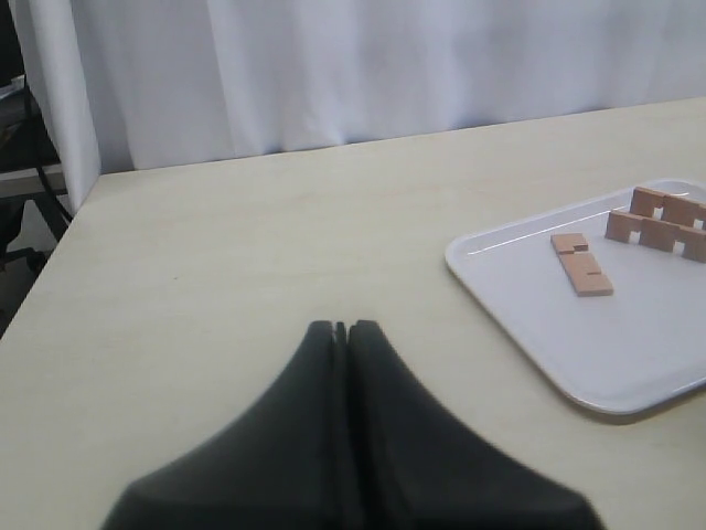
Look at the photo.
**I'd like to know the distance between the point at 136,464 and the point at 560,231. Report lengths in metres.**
Estimated: 0.373 m.

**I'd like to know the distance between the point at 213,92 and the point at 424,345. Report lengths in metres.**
Estimated: 0.417 m.

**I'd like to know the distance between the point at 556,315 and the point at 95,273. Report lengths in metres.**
Estimated: 0.401 m.

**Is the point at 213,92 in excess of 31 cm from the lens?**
yes

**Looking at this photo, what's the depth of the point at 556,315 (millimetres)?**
Approximately 386 mm.

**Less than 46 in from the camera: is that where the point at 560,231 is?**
yes

